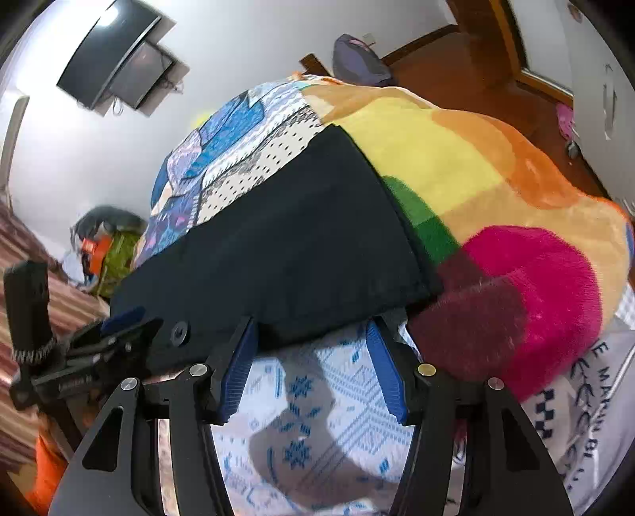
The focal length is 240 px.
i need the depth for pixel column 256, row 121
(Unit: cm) 41 cm
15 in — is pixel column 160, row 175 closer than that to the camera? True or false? false
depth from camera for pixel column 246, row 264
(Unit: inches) 6 in
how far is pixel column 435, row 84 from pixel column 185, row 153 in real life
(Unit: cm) 124 cm
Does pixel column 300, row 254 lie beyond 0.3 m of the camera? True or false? false
